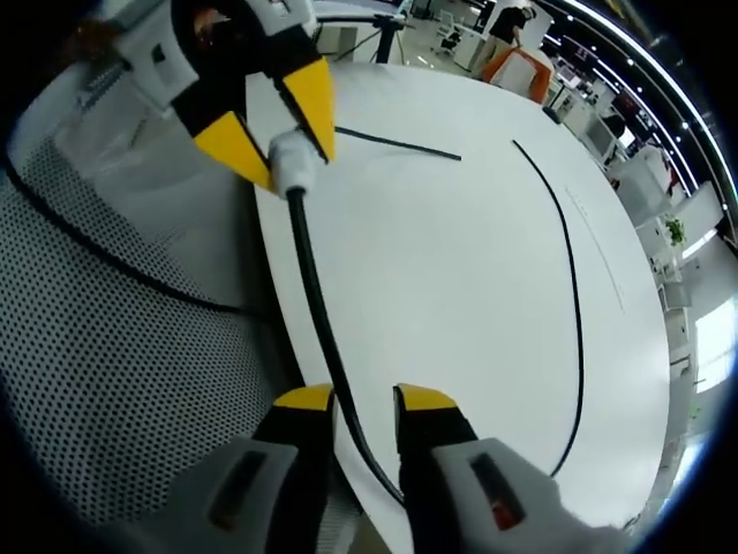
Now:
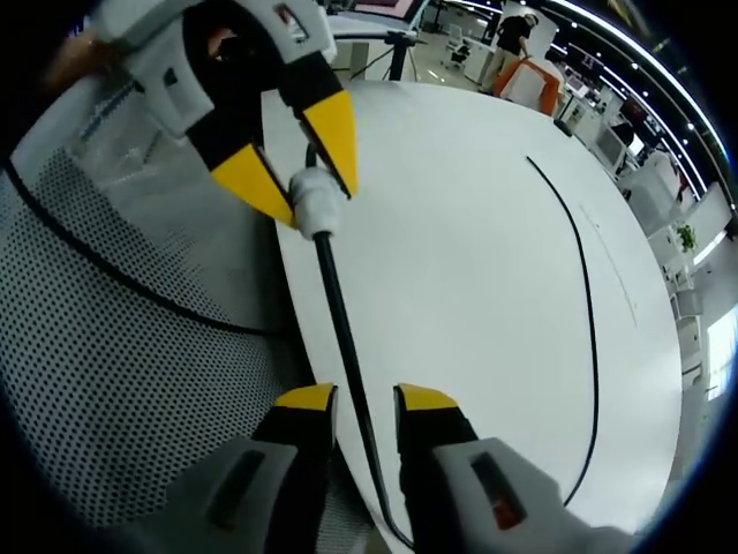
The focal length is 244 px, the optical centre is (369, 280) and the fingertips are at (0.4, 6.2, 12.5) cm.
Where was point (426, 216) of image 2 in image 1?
[409, 195]
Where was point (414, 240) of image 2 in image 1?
[397, 218]
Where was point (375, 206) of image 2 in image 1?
[359, 184]
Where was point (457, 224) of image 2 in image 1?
[440, 204]
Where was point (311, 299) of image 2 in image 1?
[292, 281]
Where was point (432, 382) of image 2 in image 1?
[424, 378]
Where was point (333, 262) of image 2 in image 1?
[305, 223]
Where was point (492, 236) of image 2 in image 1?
[476, 217]
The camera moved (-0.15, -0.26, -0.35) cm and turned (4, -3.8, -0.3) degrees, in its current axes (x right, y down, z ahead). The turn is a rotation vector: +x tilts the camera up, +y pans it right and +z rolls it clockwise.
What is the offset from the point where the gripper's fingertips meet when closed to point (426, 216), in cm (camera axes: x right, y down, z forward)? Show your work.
Match in image 1: (409, 195)
Lens distortion: small
Corrected for the turn = (409, 195) rotated by (-4, 3.8, 0.3) degrees = (425, 213)
Disparity in y = 213 − 216 = -3 px, too small to triangulate
Depth by eye ≈ 26.5 cm
Right of the camera ≈ 6.4 cm
Down from the camera ≈ -7.2 cm
From the fingertips = (right, down, depth) − fingertips = (6.4, -7.2, 26.5) − (0.4, 6.2, 12.5) = (6.0, -13.4, 14.0) cm
If I closed now, would that point be between the fingertips? no
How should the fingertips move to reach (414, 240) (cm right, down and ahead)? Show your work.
Match in image 1: (397, 218)
Lens distortion: small
Corrected for the turn = (397, 218) rotated by (-4, 3.8, 0.3) degrees = (413, 236)
Disparity in y = 236 − 240 = -4 px, too small to triangulate
Depth by eye ≈ 24.8 cm
Right of the camera = (x − centre x) × depth / focal length = (414 − 369) × 24.8 / 244 = 4.6 cm
Down from the camera = (y − centre y) × depth / focal length = (240 − 280) × 24.8 / 244 = -4.1 cm
From the fingertips = (right, down, depth) − fingertips = (4.6, -4.1, 24.8) − (0.4, 6.2, 12.5) = (4.2, -10.3, 12.3) cm
If I closed now, would that point be between the fingertips? no
